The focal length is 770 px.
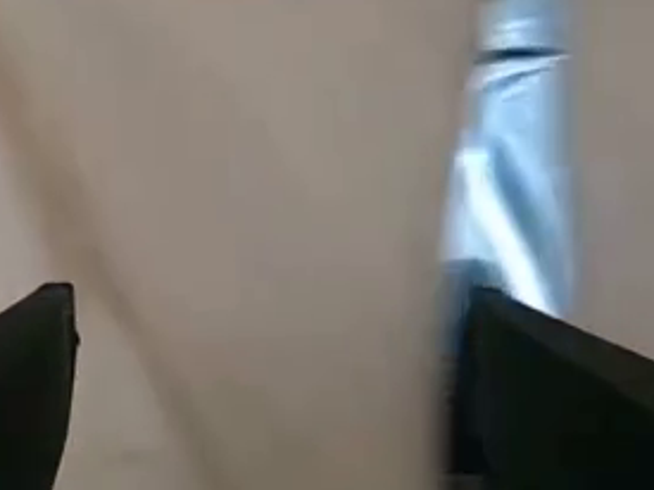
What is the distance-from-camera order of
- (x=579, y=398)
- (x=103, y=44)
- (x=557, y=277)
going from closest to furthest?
(x=579, y=398) → (x=557, y=277) → (x=103, y=44)

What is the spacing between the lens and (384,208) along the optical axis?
0.142 meters

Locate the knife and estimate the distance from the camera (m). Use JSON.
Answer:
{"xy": [512, 127], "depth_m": 0.139}

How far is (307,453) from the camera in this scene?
0.139 meters

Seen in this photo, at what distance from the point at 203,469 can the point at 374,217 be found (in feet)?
0.181

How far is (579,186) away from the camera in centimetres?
13.6

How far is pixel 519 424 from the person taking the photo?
0.315 feet

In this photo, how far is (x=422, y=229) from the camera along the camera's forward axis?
0.459 feet

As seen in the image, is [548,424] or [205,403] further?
[205,403]

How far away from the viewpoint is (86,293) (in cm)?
15.1

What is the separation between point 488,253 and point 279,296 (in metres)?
0.037

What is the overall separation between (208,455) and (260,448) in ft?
0.033

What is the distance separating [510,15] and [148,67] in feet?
0.232

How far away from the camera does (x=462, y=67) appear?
142 millimetres

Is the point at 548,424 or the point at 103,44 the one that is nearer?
the point at 548,424

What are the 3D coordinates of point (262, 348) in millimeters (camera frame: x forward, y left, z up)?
(143, 12, -19)

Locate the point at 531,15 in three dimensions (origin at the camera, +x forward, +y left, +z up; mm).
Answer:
(141, -36, 41)

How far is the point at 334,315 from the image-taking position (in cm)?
14.1
